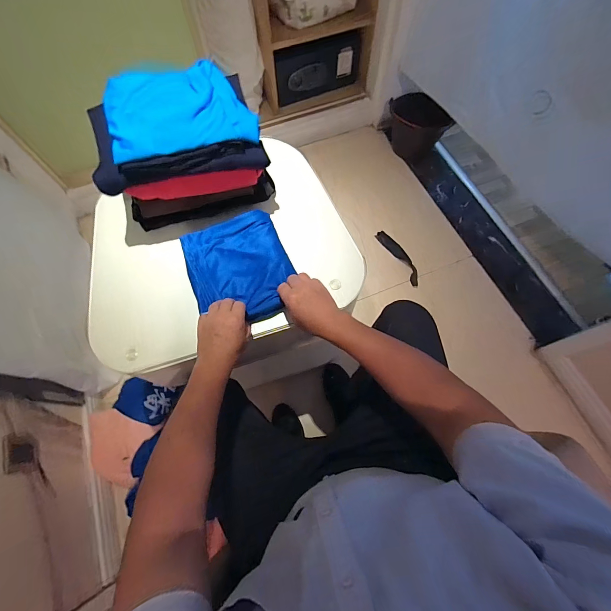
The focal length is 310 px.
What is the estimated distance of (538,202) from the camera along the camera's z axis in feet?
3.911

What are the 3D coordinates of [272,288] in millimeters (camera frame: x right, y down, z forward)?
(-67, -35, 633)

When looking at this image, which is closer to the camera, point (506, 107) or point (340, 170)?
point (506, 107)

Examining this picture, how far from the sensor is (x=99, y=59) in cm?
129.3

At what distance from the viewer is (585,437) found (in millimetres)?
1053

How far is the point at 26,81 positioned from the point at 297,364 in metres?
1.447

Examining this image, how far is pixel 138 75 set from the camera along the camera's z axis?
1.954 ft

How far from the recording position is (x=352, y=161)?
5.494 feet

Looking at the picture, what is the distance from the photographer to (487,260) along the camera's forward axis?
128.9cm

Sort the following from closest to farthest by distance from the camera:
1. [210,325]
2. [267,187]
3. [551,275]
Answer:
[210,325] → [267,187] → [551,275]

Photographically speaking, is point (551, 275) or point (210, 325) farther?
point (551, 275)

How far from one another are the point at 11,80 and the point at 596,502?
182.4cm

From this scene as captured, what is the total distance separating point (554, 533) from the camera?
228 millimetres

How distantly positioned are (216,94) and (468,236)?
1209 millimetres

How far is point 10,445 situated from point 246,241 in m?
0.747

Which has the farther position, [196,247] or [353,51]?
[353,51]

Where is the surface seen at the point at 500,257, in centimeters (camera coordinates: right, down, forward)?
(81.7, -20.0, 129.7)

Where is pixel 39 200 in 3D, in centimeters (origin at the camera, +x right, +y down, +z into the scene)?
(-106.2, -41.9, 123.2)

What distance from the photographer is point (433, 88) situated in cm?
131.9

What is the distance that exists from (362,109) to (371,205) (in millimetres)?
528

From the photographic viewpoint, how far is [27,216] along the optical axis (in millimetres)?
1172

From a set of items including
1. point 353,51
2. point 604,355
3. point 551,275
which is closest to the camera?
point 604,355

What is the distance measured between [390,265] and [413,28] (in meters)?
0.953
